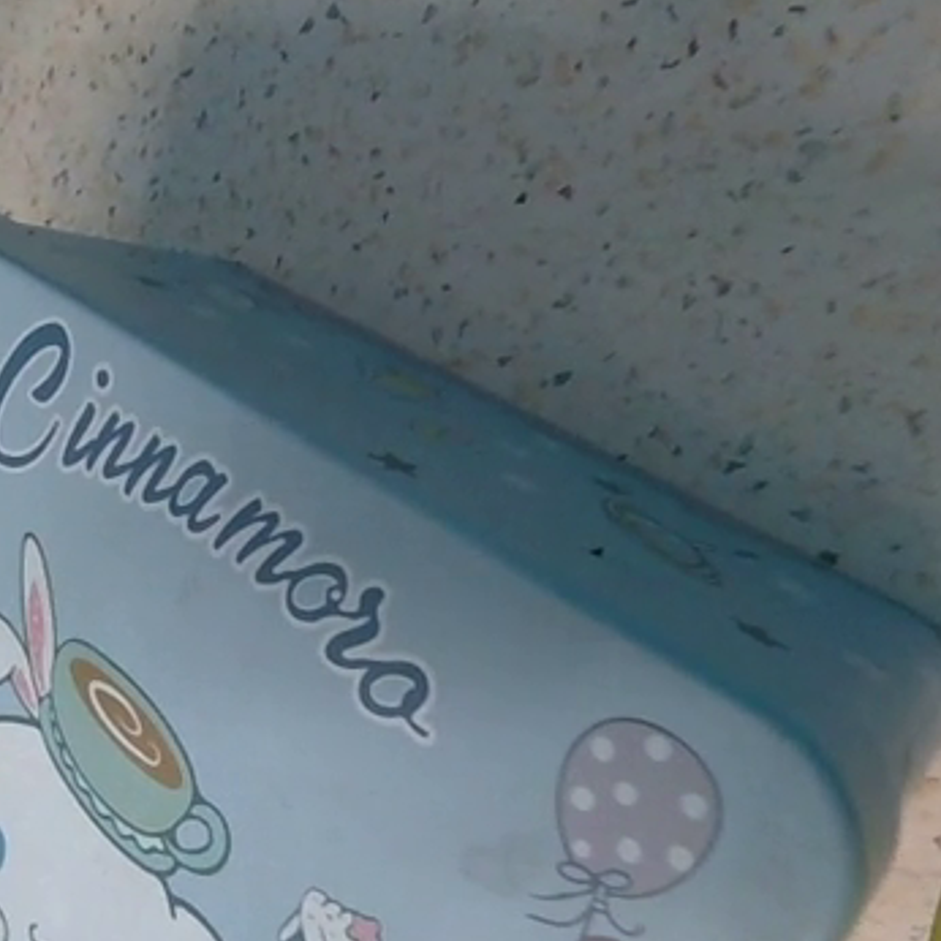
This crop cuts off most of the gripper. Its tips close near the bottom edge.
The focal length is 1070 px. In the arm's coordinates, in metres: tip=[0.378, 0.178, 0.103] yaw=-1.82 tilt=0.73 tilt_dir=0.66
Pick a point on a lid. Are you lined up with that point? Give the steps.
Lid: pixel (352, 678)
Where the gripper would land, going straight down: (513, 864)
Error right in the image: about -0.020 m
Error up in the image: about 0.017 m
Image right, in the arm's axes = (cos(yaw), sin(yaw)) = (cos(-1.82), sin(-1.82)) = (-0.247, -0.969)
Image up, in the arm's axes = (-sin(yaw), cos(yaw)) = (0.969, -0.247)
Move = error right * image right + error up * image up = -0.020 * (-0.247, -0.969) + 0.017 * (0.969, -0.247) = (0.021, 0.015) m
Goal = tip + move = (0.378, 0.178) + (0.021, 0.015) = (0.399, 0.193) m
Length of the move = sqrt(0.021^2 + 0.015^2) = 0.026 m
Lined up (within 0.02 m)? 0.026 >= 0.02, so no
